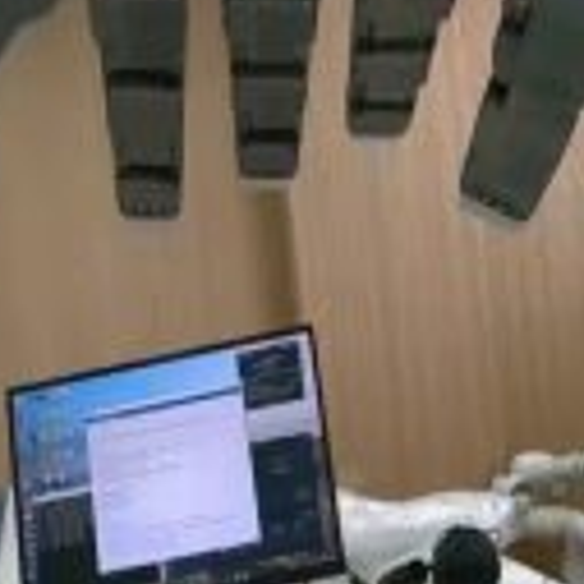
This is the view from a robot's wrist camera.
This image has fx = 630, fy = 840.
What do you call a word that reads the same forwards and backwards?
A palindrome
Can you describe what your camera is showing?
Four dark grey robot fingers reach in from the top over a wood-grain surface, with a lit computer screen at the lower left and some white and black objects at the lower right.
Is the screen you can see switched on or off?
The screen is switched on.
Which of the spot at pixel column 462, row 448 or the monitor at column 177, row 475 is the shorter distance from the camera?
the monitor at column 177, row 475
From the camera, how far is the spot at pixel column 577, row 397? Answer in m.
about 2.96 metres
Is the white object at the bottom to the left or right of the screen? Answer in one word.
Right
